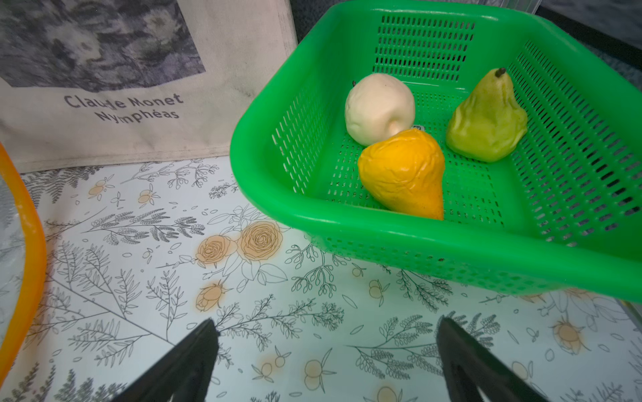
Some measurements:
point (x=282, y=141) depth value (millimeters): 168
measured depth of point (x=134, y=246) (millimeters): 199
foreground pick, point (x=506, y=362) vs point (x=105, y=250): point (x=506, y=362)
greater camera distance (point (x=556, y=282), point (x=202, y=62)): point (x=202, y=62)
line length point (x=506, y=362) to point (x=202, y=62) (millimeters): 333
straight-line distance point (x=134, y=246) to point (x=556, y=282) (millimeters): 284
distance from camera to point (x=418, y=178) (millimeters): 165
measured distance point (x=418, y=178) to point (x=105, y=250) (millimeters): 269
